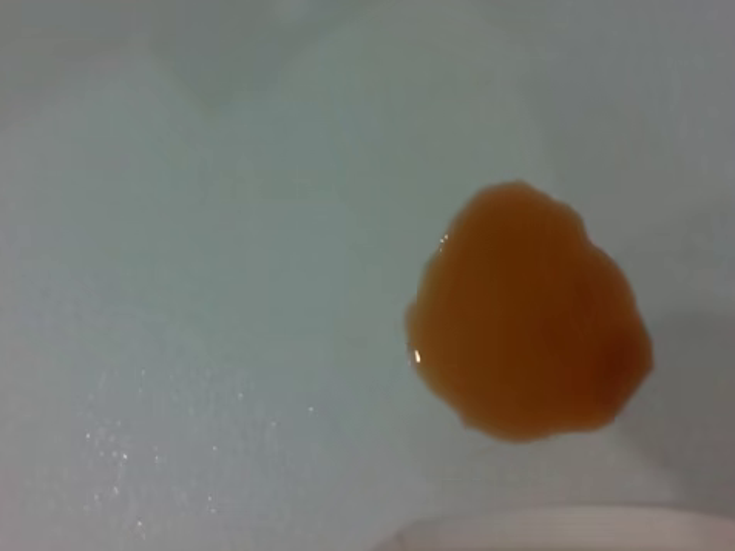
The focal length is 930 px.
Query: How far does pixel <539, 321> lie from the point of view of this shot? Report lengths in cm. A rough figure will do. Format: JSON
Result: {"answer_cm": 22}
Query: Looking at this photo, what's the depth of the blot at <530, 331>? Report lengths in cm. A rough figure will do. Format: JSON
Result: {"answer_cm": 22}
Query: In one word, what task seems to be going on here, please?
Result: Cleaning
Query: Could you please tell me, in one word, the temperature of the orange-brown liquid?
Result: Unknown
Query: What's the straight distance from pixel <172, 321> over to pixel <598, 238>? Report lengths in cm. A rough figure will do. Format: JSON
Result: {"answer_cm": 10}
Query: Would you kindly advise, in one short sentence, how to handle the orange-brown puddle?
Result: Soak it up gently from the edges inwards so it doesn't spread.
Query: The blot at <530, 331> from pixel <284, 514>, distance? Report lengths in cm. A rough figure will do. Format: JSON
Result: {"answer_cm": 7}
